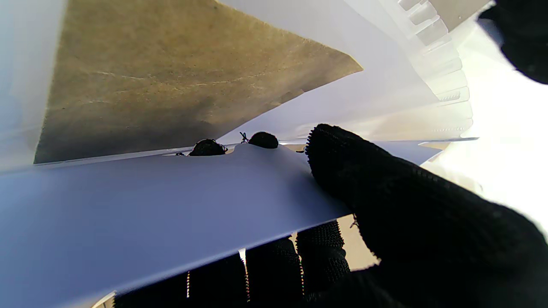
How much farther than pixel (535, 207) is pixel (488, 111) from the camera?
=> 76 millimeters
